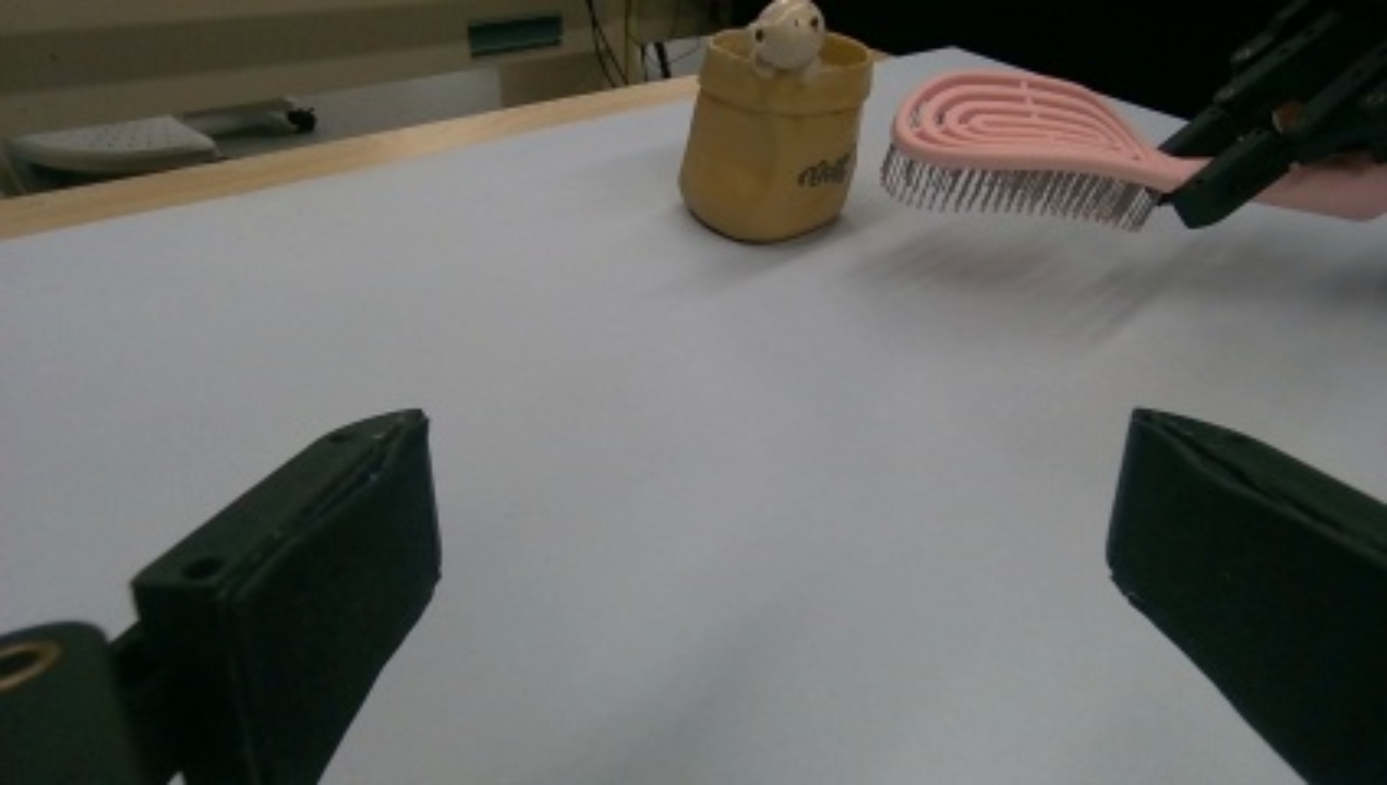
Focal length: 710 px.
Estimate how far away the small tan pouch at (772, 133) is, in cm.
32.3
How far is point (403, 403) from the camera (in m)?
0.23
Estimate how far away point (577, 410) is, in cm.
23.4
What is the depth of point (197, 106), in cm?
117.5
